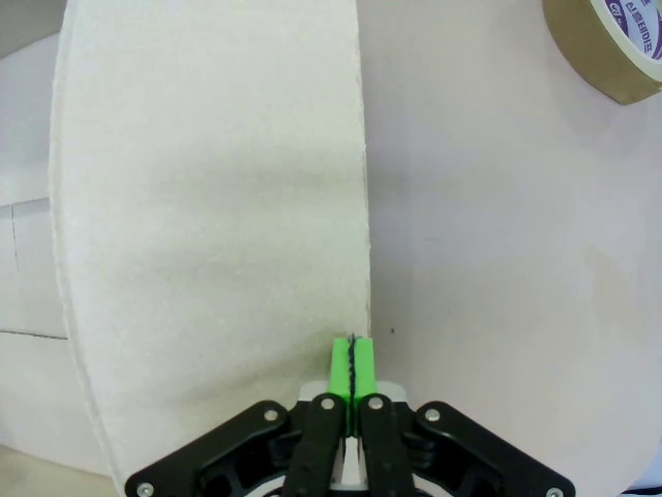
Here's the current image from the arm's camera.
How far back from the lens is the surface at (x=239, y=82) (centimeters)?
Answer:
approximately 11.9 centimeters
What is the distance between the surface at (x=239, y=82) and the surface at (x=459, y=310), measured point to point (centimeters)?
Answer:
approximately 17.7 centimeters
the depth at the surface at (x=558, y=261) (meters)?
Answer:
approximately 0.216 meters
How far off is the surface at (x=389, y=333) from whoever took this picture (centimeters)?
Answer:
approximately 21.8 centimeters
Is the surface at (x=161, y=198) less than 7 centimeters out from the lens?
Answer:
nope
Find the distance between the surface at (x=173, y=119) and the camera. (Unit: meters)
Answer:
approximately 0.114 meters
